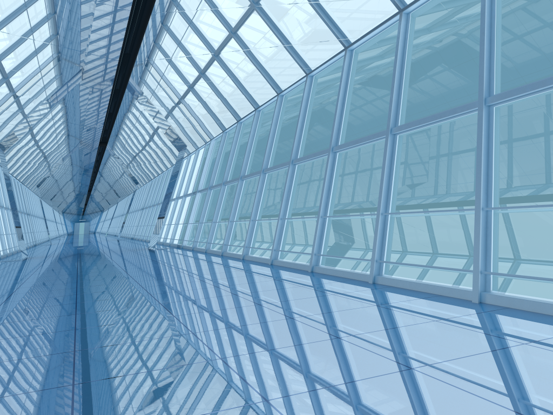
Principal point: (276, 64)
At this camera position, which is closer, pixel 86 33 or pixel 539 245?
pixel 86 33

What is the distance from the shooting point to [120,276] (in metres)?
9.50

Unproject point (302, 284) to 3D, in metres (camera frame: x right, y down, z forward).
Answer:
(0.39, 3.30, 6.87)

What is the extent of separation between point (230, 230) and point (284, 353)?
10.9m

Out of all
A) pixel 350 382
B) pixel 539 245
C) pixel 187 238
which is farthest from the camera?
pixel 539 245

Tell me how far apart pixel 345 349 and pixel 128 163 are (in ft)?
66.1

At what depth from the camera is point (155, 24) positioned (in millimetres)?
6296

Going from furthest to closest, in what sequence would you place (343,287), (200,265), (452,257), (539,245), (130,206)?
(539,245) → (452,257) → (130,206) → (200,265) → (343,287)

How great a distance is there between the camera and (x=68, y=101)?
10.4 meters

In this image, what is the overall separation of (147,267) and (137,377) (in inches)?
349

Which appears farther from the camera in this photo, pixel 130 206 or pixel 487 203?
pixel 130 206

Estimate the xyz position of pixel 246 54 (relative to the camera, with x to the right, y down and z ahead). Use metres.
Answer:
(-0.58, -0.20, 8.78)

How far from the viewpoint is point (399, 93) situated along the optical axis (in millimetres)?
7855

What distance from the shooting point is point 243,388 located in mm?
2785

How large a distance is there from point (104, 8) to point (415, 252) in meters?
40.2

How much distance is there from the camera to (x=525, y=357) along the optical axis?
3.04 m

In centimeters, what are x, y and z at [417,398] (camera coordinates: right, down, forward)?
(77, 182, 249)

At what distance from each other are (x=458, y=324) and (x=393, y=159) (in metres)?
3.44

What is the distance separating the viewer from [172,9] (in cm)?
594

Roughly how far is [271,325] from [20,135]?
1382cm

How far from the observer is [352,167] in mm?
37781

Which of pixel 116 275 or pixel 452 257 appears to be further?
pixel 452 257

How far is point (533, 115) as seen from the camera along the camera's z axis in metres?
50.0
